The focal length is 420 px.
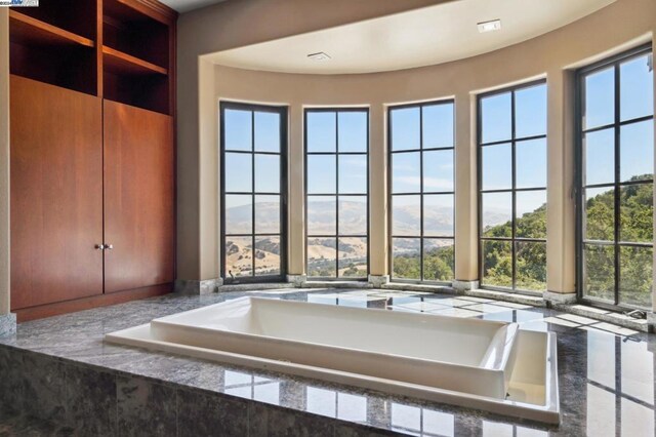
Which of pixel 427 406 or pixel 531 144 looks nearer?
pixel 427 406

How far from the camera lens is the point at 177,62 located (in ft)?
11.0

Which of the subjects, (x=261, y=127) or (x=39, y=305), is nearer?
(x=39, y=305)

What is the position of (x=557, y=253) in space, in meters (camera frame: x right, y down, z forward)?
(1.53, 0.24, 2.81)

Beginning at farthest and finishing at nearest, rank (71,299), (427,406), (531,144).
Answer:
(531,144) → (71,299) → (427,406)

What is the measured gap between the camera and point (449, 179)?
137 inches

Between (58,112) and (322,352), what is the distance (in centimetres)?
208

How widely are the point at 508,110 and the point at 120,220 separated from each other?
9.55ft

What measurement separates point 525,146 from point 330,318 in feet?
6.21

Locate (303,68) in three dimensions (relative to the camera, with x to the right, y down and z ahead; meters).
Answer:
(-0.20, -1.26, 3.54)

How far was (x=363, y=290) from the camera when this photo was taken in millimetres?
3467

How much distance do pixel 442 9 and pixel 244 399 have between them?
2381 mm

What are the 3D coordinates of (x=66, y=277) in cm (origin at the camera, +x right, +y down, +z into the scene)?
(-157, 35, 252)

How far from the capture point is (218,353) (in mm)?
1736

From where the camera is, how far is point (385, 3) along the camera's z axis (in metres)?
2.63

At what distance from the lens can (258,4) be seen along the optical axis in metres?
3.06

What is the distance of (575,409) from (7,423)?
7.37 ft

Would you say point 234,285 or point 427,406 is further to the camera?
point 234,285

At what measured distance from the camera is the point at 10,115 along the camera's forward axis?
2238mm

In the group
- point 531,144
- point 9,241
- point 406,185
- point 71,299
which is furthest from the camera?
point 406,185

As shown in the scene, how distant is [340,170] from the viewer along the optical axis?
374 centimetres

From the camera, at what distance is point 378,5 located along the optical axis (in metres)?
2.65

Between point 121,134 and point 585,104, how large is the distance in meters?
3.08
